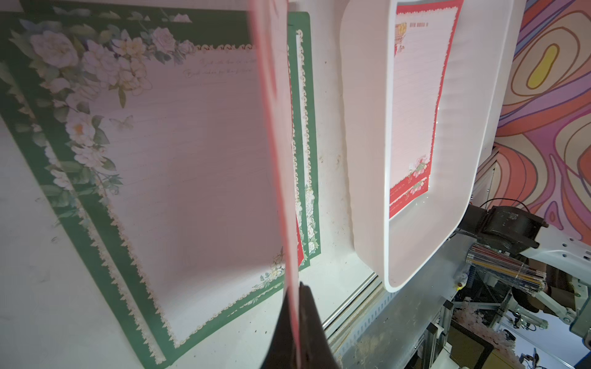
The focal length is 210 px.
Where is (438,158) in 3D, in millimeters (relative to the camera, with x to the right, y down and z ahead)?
(259, -40, 377)

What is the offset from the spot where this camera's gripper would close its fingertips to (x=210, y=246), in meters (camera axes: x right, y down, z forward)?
(-0.079, 0.005, 0.094)

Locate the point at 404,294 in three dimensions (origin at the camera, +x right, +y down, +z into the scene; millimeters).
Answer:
(262, 259, 504)

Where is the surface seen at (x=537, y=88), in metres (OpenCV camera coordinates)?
(0.628, -0.228, 0.536)

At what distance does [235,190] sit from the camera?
0.188 m

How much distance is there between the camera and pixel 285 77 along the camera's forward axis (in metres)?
0.185

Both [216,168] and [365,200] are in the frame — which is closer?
[216,168]

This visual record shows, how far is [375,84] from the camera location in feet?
0.561

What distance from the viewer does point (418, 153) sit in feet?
1.170

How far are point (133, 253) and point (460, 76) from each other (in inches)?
17.92

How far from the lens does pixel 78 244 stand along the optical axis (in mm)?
136

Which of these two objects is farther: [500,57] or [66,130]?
[500,57]

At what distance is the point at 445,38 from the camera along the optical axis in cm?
30.3

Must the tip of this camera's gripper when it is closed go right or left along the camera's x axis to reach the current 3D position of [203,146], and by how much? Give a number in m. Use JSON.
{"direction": "left", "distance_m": 0.074}

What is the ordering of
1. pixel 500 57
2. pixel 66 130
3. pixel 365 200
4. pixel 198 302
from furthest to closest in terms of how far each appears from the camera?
1. pixel 500 57
2. pixel 365 200
3. pixel 198 302
4. pixel 66 130

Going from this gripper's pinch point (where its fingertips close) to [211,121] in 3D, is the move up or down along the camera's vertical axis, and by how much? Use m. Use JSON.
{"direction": "up", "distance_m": 0.095}

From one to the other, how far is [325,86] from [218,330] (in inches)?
10.52

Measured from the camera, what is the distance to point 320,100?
0.698ft

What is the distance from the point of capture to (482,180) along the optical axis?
63.4 cm

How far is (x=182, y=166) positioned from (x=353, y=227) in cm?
22.9

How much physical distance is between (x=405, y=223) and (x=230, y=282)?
0.315 m

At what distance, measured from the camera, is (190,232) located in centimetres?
17.5

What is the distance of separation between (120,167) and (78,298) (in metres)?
0.093

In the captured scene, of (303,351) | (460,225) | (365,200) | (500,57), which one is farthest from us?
(460,225)

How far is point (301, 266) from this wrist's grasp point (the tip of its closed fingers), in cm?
18.1

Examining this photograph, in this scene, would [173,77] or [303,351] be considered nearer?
[303,351]
